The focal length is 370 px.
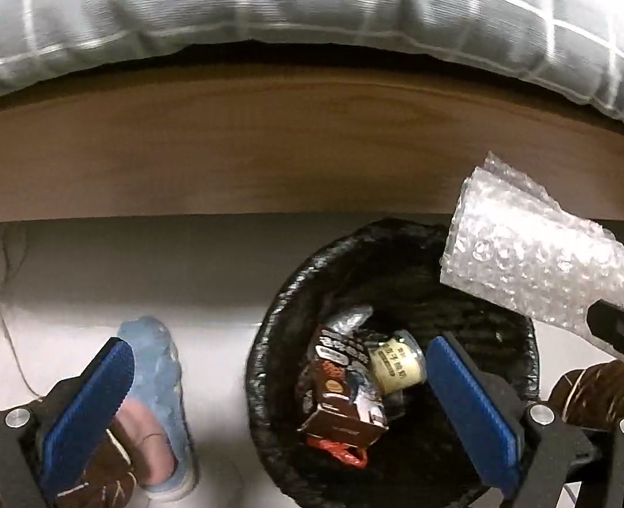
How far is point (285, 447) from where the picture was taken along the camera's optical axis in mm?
268

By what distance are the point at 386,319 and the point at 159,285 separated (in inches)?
13.71

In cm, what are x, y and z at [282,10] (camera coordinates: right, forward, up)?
(-0.9, 11.3, 9.0)

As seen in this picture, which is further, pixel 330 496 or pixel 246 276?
pixel 246 276

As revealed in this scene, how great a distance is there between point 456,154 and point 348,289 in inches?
8.08

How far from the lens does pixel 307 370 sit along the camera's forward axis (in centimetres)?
40.1

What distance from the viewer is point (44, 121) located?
0.169 meters

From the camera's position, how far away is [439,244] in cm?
33.6

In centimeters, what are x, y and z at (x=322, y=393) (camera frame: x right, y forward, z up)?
(1.3, 36.1, -14.5)

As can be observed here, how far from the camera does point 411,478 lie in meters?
0.318

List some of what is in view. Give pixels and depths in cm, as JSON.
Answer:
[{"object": "small pale-lidded jar", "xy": [394, 367], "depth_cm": 48.0}, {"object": "brown cookie box", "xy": [341, 405], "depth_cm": 35.9}, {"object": "light blue slipper", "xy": [163, 387], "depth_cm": 43.9}, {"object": "black plastic bag", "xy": [392, 482], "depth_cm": 31.6}]

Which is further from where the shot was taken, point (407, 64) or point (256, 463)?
point (256, 463)

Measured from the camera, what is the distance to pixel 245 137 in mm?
218

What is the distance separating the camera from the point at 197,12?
108 mm

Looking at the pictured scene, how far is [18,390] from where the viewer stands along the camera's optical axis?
1.461ft

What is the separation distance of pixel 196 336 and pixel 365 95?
444 millimetres

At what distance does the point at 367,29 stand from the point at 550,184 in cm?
26.8

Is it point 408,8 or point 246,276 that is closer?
point 408,8
